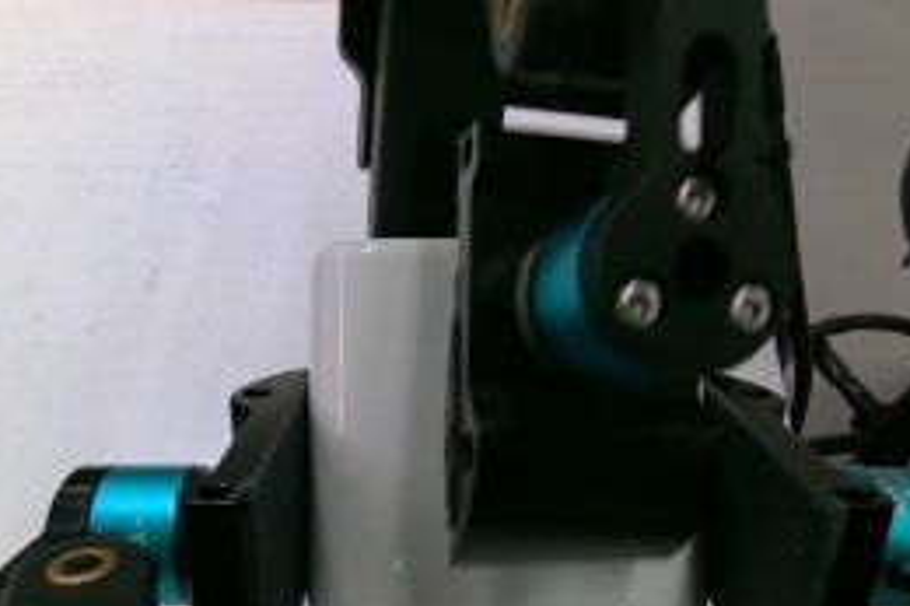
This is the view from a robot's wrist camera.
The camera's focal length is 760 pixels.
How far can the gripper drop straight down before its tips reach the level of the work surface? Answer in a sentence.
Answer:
The drop is 12.9 cm.
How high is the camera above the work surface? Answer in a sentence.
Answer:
It's 23.3 cm up.
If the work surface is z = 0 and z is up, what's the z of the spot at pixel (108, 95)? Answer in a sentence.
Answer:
Its height is 0.0 cm.
